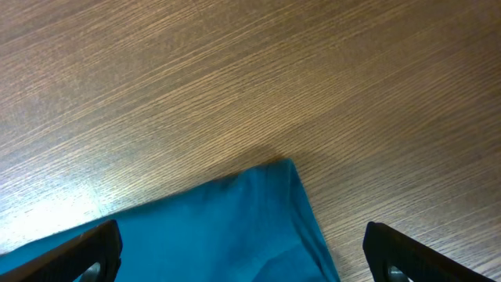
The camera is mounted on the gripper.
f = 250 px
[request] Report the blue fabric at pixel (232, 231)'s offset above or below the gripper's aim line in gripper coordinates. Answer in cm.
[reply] down 9.8
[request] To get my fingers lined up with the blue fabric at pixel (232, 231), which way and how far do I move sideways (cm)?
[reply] left 1.5
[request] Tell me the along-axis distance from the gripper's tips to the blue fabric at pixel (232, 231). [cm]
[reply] 10.1
